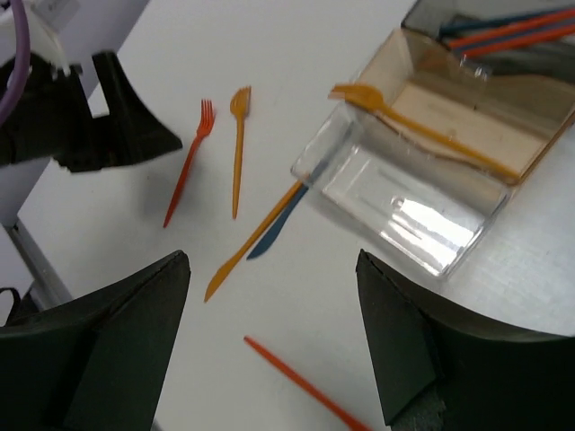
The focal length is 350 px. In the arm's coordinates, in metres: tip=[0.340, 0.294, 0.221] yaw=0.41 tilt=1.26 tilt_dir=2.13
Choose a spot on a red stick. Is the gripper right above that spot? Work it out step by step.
Red stick: pixel (296, 382)
Where the gripper would land: (376, 304)
Offset right in the image: about -0.082 m
Offset up in the image: about -0.069 m
Image right, in the arm's axes = (cos(yaw), sin(yaw)) = (cos(0.41), sin(0.41)) = (0.917, 0.399)
Image up, in the arm's axes = (-sin(yaw), cos(yaw)) = (-0.399, 0.917)
Move = offset right * image right + offset up * image up = -0.082 * (0.917, 0.399) + (-0.069) * (-0.399, 0.917) = (-0.048, -0.096) m
New position = tip + move = (0.340, 0.294) + (-0.048, -0.096) = (0.292, 0.198) m
Distance to move = sqrt((-0.048)^2 + (-0.096)^2) = 0.107 m
Lined up (within 0.02 m)? 0.107 >= 0.02, so no
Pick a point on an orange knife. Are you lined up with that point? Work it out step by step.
Orange knife: pixel (256, 237)
Where the gripper would land: (376, 304)
Offset right in the image: about -0.127 m
Offset up in the image: about 0.079 m
Image right, in the arm's axes = (cos(yaw), sin(yaw)) = (cos(0.41), sin(0.41)) = (0.917, 0.399)
Image up, in the arm's axes = (-sin(yaw), cos(yaw)) = (-0.399, 0.917)
Move = offset right * image right + offset up * image up = -0.127 * (0.917, 0.399) + 0.079 * (-0.399, 0.917) = (-0.148, 0.022) m
New position = tip + move = (0.340, 0.294) + (-0.148, 0.022) = (0.192, 0.316) m
Distance to move = sqrt((-0.148)^2 + 0.022^2) = 0.150 m
Lined up (within 0.02 m)? 0.150 >= 0.02, so no
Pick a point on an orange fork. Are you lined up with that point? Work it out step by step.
Orange fork: pixel (413, 125)
Where the gripper would land: (376, 304)
Offset right in the image: about 0.055 m
Offset up in the image: about 0.144 m
Image right, in the arm's axes = (cos(yaw), sin(yaw)) = (cos(0.41), sin(0.41)) = (0.917, 0.399)
Image up, in the arm's axes = (-sin(yaw), cos(yaw)) = (-0.399, 0.917)
Move = offset right * image right + offset up * image up = 0.055 * (0.917, 0.399) + 0.144 * (-0.399, 0.917) = (-0.007, 0.154) m
New position = tip + move = (0.340, 0.294) + (-0.007, 0.154) = (0.333, 0.448) m
Distance to move = sqrt((-0.007)^2 + 0.154^2) = 0.154 m
Lined up (within 0.02 m)? 0.154 >= 0.02, so no
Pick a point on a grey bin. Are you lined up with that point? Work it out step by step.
Grey bin: pixel (422, 14)
Where the gripper would land: (376, 304)
Offset right in the image: about 0.075 m
Offset up in the image: about 0.246 m
Image right, in the arm's axes = (cos(yaw), sin(yaw)) = (cos(0.41), sin(0.41)) = (0.917, 0.399)
Image up, in the arm's axes = (-sin(yaw), cos(yaw)) = (-0.399, 0.917)
Move = offset right * image right + offset up * image up = 0.075 * (0.917, 0.399) + 0.246 * (-0.399, 0.917) = (-0.029, 0.256) m
New position = tip + move = (0.340, 0.294) + (-0.029, 0.256) = (0.311, 0.550) m
Distance to move = sqrt((-0.029)^2 + 0.256^2) = 0.258 m
Lined up (within 0.02 m)? 0.258 >= 0.02, so no
